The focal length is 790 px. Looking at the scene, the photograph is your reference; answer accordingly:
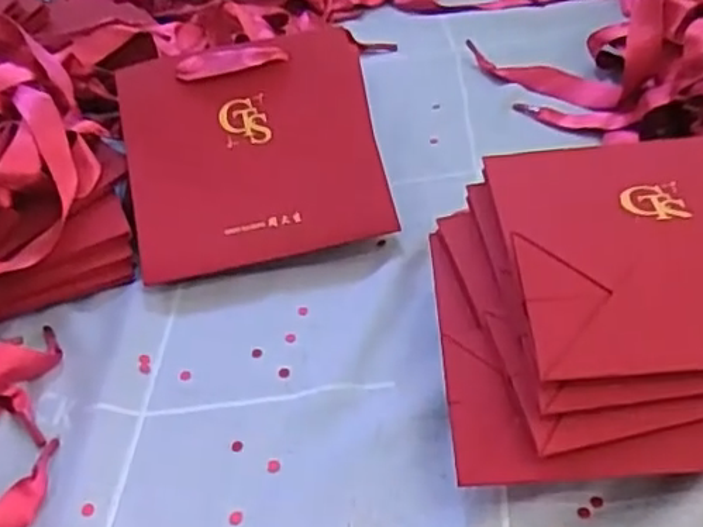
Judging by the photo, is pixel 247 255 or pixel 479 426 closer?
pixel 479 426

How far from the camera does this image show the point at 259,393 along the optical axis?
1.234ft

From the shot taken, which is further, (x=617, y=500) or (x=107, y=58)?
(x=107, y=58)

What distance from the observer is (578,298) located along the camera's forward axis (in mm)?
315

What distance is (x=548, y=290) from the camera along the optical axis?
0.318 metres

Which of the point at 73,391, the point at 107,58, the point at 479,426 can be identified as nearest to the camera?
the point at 479,426

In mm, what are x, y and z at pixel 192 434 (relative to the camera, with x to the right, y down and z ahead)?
(-73, 78, 360)

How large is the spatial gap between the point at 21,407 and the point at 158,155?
0.521ft

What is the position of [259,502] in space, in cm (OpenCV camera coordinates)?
(-3.8, 10.0, 33.1)

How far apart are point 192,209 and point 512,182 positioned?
176 mm

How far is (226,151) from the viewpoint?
455 millimetres

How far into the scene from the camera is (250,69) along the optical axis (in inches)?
18.75

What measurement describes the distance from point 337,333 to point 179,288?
9.5cm

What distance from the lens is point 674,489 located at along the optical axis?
323mm

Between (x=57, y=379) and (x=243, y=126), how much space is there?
0.577 ft

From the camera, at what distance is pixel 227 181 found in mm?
448

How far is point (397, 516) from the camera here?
1.050 feet

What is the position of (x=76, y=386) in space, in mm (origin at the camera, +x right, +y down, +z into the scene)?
(-135, 61, 387)

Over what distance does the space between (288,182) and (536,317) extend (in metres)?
0.186

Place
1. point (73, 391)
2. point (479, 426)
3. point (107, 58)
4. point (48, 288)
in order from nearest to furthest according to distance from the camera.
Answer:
point (479, 426) → point (73, 391) → point (48, 288) → point (107, 58)

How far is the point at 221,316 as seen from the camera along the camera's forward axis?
417 millimetres

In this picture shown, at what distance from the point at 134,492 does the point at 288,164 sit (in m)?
0.201

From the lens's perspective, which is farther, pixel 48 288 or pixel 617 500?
pixel 48 288
